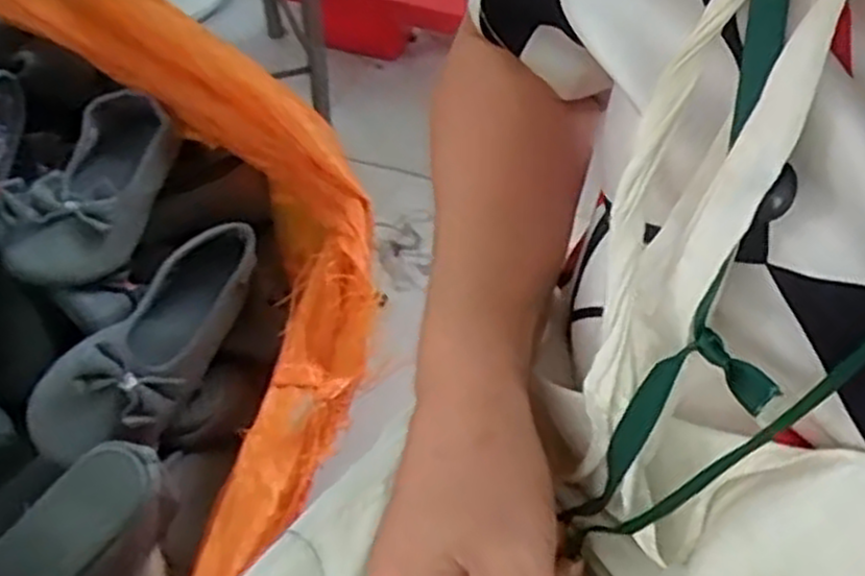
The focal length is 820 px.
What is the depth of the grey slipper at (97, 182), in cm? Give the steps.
Edge pixels: (168, 117), (15, 278)
Physical span parallel to the image plane ≈ 20.3 cm
Apparent span = √((168 − 15)² + (278 − 117)²) = 222 px
Distance from the camera = focal length × physical span ÷ apparent span = 820 × 20.3 ÷ 222 = 75.0 cm
